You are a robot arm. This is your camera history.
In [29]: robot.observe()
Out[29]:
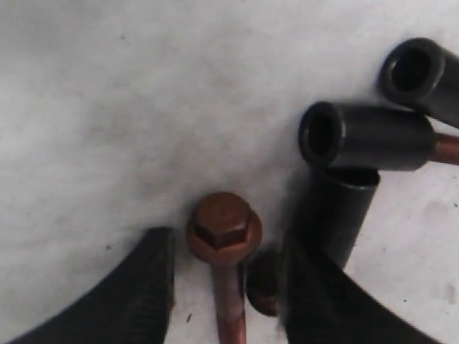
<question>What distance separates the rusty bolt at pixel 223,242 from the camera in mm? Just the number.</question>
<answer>108</answer>
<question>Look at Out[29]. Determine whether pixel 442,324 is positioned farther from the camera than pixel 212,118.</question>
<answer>yes</answer>
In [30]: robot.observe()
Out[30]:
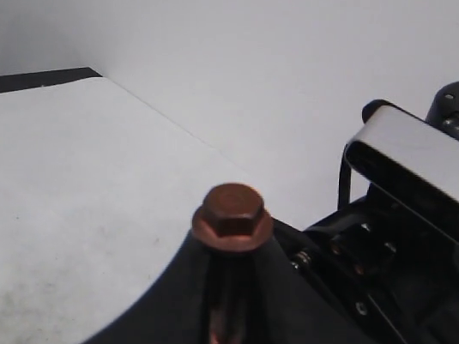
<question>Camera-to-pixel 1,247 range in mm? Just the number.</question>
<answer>421</answer>
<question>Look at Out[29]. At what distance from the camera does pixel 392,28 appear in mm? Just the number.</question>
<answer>112</answer>
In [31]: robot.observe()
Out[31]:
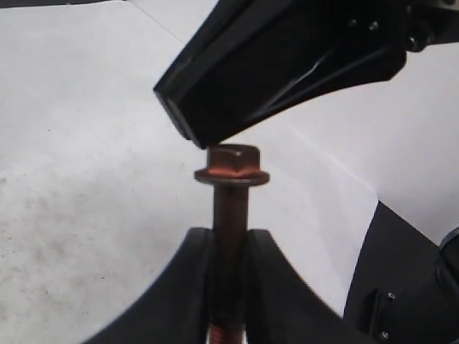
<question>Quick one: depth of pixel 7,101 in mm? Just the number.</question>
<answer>457</answer>
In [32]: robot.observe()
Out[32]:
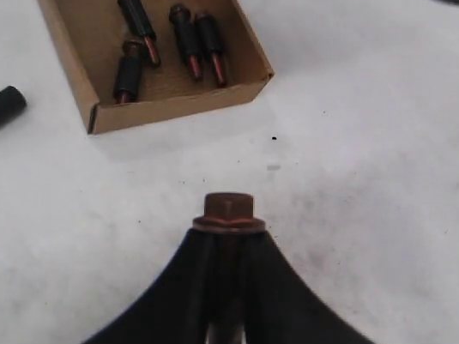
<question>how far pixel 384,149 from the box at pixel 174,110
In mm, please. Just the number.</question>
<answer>240</answer>
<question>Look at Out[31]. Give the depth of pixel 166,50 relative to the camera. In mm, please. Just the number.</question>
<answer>760</answer>
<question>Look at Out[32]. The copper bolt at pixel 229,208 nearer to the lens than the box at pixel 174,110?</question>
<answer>yes</answer>
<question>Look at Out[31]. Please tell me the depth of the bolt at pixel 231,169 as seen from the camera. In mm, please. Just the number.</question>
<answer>108</answer>
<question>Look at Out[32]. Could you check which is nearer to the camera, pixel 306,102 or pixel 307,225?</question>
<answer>pixel 307,225</answer>
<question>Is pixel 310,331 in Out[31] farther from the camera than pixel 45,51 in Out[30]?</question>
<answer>no</answer>
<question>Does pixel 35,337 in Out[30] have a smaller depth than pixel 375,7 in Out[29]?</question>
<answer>no</answer>
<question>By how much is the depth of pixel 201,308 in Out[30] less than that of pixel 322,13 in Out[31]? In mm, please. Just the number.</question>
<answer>47</answer>
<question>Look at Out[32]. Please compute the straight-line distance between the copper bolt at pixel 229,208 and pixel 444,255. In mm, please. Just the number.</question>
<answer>374</answer>
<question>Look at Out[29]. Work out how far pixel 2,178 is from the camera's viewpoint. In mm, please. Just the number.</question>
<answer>92</answer>
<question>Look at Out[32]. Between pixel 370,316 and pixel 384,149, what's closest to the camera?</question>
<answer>pixel 370,316</answer>
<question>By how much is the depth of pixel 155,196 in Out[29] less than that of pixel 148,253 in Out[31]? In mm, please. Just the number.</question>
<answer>292</answer>
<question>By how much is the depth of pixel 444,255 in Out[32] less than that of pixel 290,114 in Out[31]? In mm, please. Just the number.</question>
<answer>350</answer>
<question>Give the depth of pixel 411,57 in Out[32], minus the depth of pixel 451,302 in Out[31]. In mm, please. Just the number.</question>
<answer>133</answer>
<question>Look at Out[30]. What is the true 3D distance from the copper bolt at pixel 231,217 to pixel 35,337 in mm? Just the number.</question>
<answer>336</answer>
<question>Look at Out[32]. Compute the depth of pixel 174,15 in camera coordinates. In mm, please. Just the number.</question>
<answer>404</answer>
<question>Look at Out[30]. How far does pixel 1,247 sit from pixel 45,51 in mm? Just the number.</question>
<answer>601</answer>
